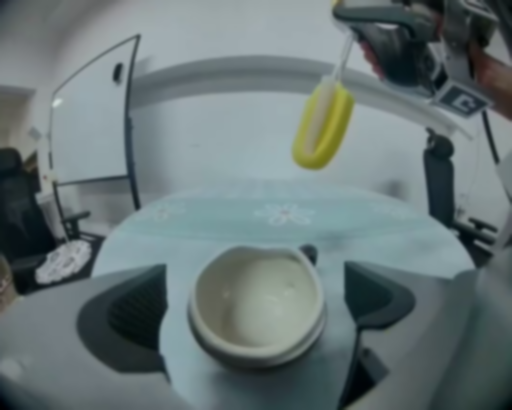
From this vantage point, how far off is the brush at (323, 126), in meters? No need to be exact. roughly 0.11 m
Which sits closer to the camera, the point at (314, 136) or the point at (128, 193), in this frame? the point at (314, 136)
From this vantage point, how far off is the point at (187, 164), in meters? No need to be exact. roughly 0.98 m
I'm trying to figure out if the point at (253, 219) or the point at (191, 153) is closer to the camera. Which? the point at (253, 219)
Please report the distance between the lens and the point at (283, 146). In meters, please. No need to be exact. roughly 0.94 m
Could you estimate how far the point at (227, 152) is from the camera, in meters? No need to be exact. roughly 0.95 m
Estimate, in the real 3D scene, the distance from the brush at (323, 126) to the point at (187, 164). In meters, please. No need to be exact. roughly 1.06 m
